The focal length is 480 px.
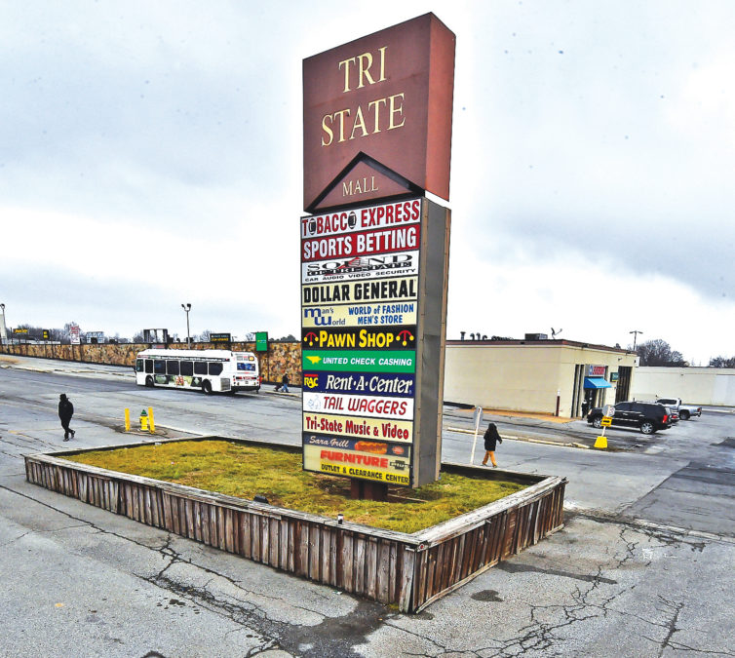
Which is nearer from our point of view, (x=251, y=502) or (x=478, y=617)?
(x=478, y=617)

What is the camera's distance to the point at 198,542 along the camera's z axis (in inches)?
337

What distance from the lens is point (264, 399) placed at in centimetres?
3425

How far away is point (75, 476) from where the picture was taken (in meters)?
10.8

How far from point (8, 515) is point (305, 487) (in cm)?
596

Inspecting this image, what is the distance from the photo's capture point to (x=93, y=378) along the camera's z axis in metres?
43.5

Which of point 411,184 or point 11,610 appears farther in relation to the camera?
point 411,184

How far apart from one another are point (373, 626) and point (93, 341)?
71.0 m

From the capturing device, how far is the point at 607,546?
922 centimetres

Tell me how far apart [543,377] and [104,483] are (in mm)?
29585

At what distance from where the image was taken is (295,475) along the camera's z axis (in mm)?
11531

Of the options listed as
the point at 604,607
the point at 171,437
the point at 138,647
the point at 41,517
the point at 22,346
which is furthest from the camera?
the point at 22,346

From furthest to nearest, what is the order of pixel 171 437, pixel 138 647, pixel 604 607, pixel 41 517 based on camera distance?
1. pixel 171 437
2. pixel 41 517
3. pixel 604 607
4. pixel 138 647

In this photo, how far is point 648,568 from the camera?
816 centimetres

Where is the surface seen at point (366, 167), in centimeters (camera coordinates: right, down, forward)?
(-3, -314, 927)

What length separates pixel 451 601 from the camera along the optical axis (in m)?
6.73

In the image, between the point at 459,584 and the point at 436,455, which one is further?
the point at 436,455

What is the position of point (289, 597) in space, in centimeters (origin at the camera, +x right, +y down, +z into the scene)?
(-110, 377, 671)

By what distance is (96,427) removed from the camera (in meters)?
20.6

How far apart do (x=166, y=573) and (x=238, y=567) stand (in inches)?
42.0

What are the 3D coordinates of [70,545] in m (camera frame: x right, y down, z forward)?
(-5.12, 3.73, 8.23)

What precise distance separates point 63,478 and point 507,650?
10237mm

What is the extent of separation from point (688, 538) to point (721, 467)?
11.2 meters
